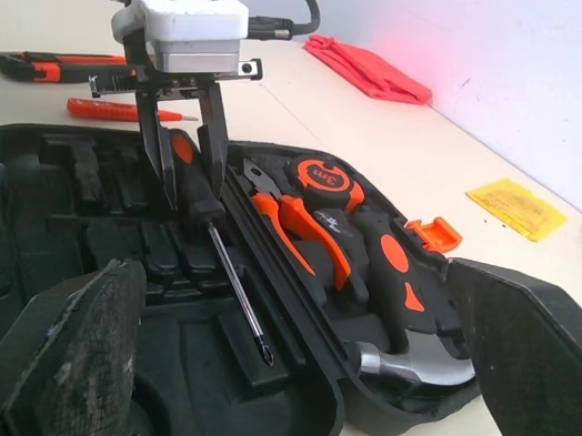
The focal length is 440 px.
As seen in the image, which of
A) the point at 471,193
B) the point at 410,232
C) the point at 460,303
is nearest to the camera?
the point at 460,303

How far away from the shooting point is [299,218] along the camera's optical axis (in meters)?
0.319

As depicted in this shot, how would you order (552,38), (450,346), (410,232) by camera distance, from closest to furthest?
(450,346), (410,232), (552,38)

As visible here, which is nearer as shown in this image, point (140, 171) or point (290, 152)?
point (140, 171)

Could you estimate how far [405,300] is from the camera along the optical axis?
0.273 metres

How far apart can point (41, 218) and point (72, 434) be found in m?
0.222

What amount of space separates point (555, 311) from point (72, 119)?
0.388m

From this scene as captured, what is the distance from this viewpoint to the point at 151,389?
17.5 cm

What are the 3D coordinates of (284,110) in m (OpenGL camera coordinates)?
(-0.010, 0.140, -0.568)

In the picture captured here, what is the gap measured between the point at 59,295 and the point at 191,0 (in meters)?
0.167

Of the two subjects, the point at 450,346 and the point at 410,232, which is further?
the point at 410,232

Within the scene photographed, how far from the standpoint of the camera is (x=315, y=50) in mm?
850

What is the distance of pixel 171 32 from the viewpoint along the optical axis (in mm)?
186

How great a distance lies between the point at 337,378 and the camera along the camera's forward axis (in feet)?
0.679

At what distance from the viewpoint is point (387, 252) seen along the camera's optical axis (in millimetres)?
308

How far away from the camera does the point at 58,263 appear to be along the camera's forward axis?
0.225 metres

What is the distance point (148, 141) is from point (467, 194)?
1.386 feet

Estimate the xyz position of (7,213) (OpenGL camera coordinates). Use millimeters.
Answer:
(-160, 3, -236)

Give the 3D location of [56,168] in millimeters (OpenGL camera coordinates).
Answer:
(-157, 34, -283)

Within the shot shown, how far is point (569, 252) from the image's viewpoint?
1.736ft

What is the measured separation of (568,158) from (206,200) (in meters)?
0.638

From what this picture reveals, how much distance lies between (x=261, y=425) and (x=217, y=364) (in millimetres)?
35

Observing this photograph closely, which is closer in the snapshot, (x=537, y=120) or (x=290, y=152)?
(x=290, y=152)
